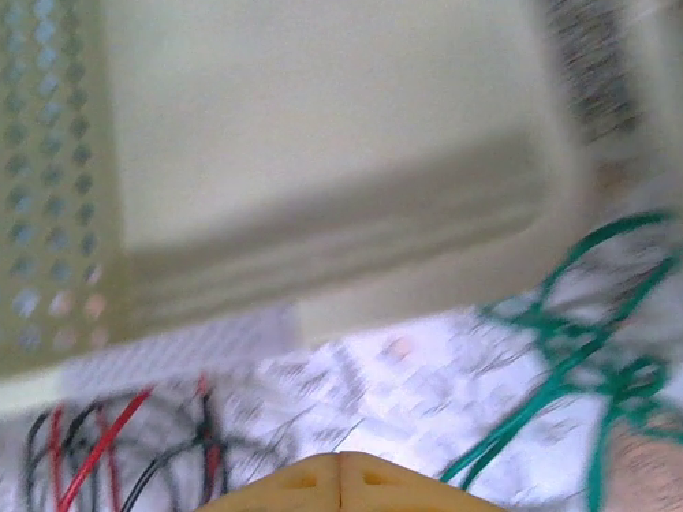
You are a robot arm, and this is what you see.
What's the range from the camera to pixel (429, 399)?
~18.6 centimeters.
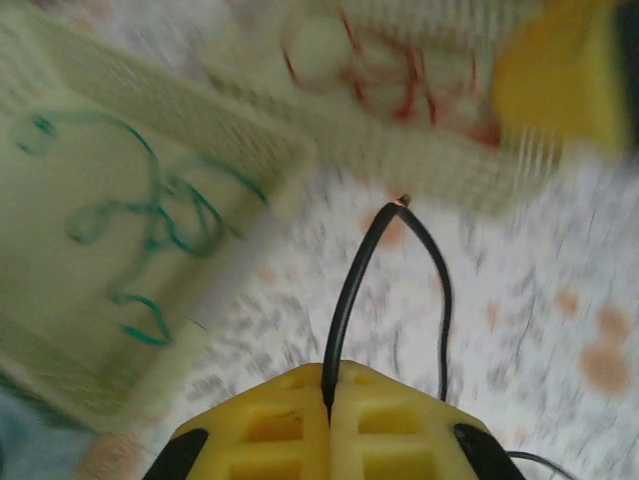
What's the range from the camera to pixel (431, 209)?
~35.0 centimeters.
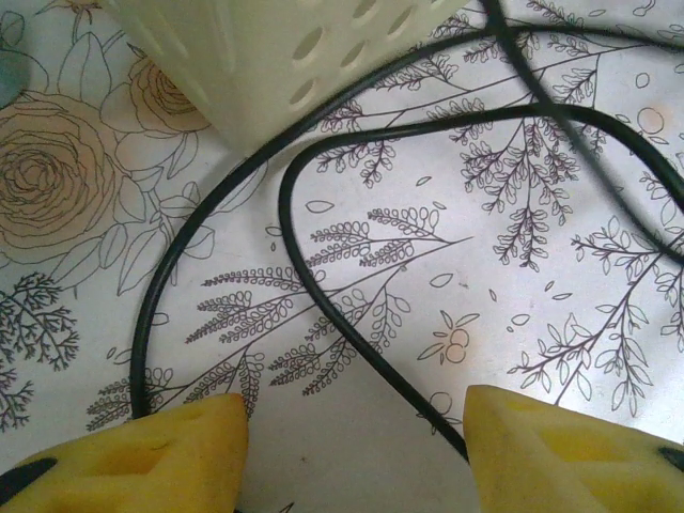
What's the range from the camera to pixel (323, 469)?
~9.5 centimeters.
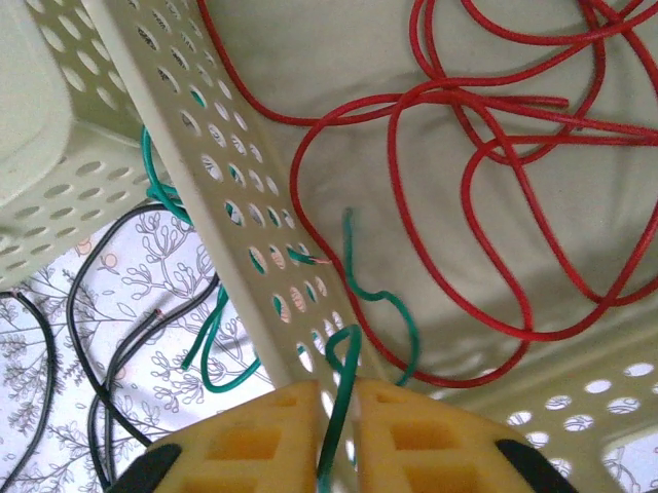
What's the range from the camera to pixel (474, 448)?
~6.1 centimeters.
